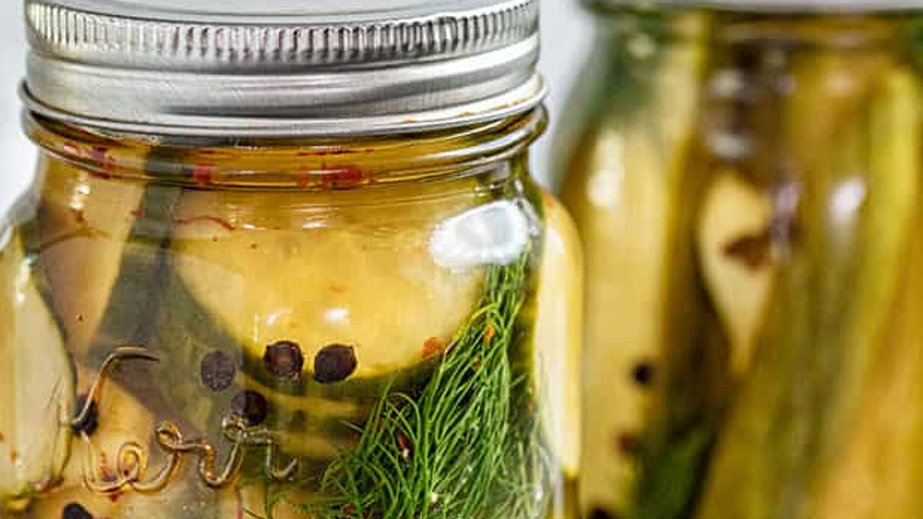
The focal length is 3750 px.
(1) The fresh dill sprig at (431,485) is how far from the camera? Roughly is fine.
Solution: The camera is 51 centimeters from the fresh dill sprig at (431,485).
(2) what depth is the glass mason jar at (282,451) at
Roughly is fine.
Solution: It's 51 centimeters away.
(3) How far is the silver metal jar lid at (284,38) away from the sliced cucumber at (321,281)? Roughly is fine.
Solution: It comes to 3 centimeters.
